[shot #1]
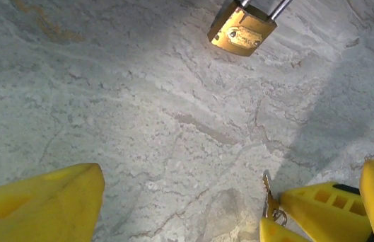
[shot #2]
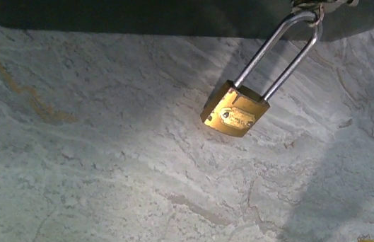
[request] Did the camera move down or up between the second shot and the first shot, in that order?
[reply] down
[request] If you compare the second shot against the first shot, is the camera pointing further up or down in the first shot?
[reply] down
